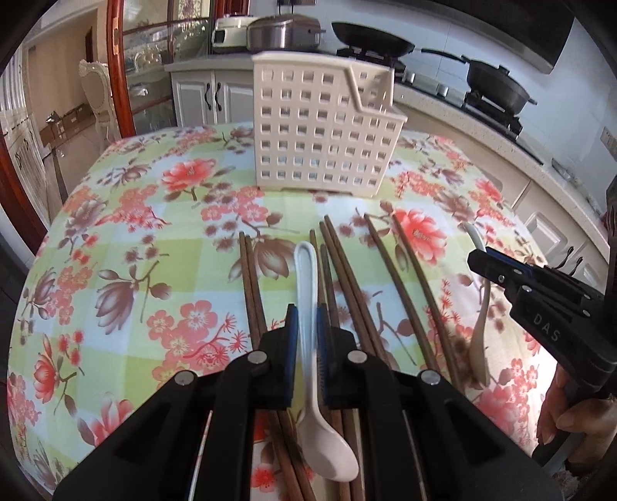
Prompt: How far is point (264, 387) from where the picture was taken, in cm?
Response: 6.6 cm

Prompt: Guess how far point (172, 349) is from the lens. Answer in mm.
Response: 144 mm

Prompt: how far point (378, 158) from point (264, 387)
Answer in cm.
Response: 23.4 cm

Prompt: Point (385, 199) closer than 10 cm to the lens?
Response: no

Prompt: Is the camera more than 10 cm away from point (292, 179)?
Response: yes

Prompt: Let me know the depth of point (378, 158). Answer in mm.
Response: 230 mm

